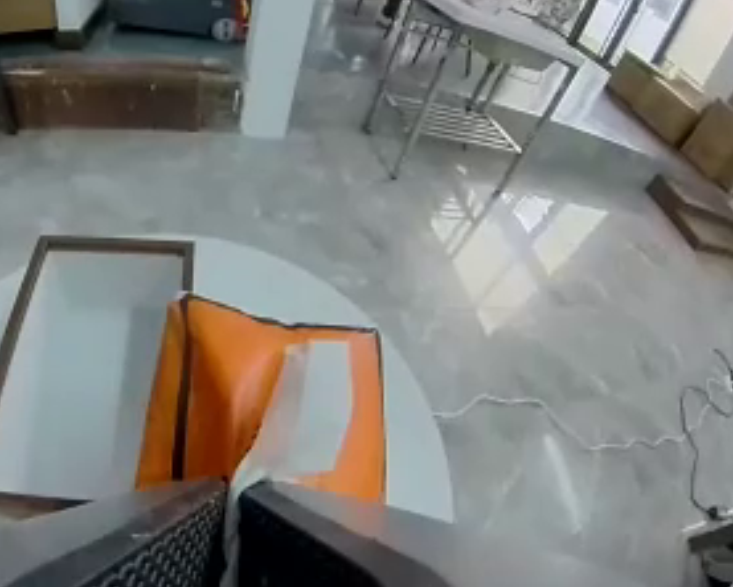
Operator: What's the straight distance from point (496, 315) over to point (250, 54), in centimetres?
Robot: Approximately 142.8 centimetres.
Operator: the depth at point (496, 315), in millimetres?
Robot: About 1535 millimetres.
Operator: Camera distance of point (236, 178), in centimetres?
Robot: Close to 151.1 centimetres.
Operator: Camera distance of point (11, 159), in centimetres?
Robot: 114.1 centimetres.
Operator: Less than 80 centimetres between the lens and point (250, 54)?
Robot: No
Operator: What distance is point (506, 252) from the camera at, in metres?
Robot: That's 1.832 metres.
